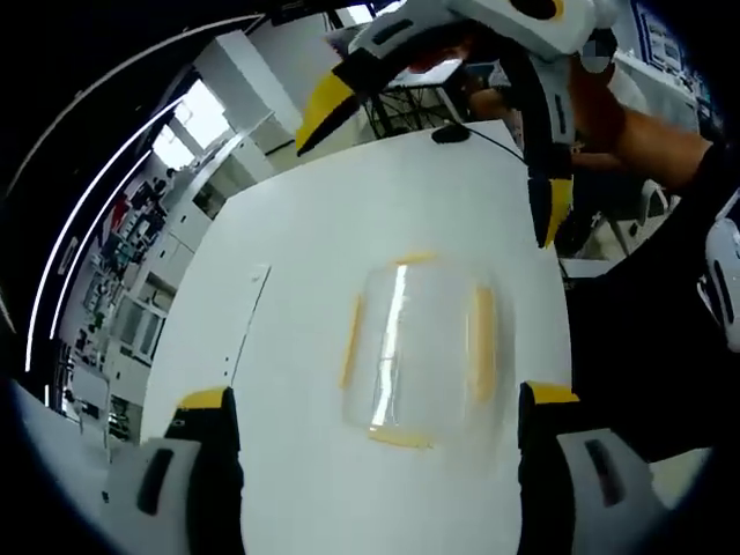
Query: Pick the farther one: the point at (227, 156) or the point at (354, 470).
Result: The point at (227, 156).
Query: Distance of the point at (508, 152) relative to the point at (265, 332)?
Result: 64.0 centimeters.
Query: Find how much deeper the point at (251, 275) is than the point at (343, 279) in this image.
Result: 12.6 centimeters.
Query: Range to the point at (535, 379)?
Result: 22.6 centimeters.
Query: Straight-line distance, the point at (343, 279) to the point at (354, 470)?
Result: 30.7 centimeters.
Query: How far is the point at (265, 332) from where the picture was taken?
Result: 43.2 centimeters.
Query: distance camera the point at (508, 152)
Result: 43.6 centimeters.
